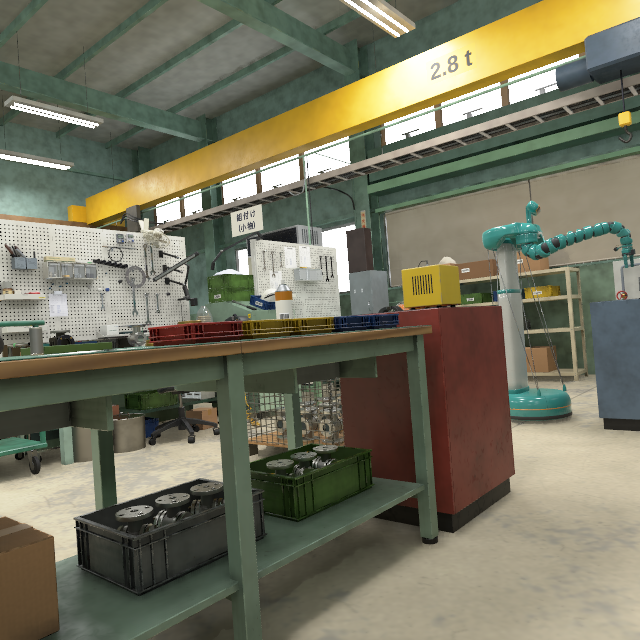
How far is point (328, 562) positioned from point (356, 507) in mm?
269

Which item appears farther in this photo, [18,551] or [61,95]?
[61,95]

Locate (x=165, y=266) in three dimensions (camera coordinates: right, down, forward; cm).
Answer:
(-151.6, -52.5, 538.1)

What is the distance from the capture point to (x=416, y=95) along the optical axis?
6.458m

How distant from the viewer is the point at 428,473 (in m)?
2.008

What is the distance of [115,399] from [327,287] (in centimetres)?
310.2

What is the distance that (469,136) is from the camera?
6.341 meters

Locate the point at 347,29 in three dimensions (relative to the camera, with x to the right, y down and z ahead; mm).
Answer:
(423, -4473, 8443)

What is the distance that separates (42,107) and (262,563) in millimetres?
8159

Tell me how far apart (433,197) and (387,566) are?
22.786ft

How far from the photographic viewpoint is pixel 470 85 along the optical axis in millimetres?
6067

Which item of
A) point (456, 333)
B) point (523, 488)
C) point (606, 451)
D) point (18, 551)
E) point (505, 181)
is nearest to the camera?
point (18, 551)

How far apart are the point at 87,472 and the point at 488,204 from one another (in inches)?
244.33

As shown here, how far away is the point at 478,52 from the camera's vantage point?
5.956 meters

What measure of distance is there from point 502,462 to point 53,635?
1.883 meters

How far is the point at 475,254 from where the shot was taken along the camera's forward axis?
7.809 meters

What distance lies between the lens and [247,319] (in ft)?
16.402

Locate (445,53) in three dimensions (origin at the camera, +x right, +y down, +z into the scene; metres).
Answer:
(1.420, -3.016, 6.204)

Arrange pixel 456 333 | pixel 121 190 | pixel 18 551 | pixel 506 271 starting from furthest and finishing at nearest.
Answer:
1. pixel 121 190
2. pixel 506 271
3. pixel 456 333
4. pixel 18 551

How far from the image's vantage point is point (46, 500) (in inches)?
117.04

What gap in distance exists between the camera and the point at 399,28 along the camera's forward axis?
6.333m

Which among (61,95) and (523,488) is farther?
(61,95)
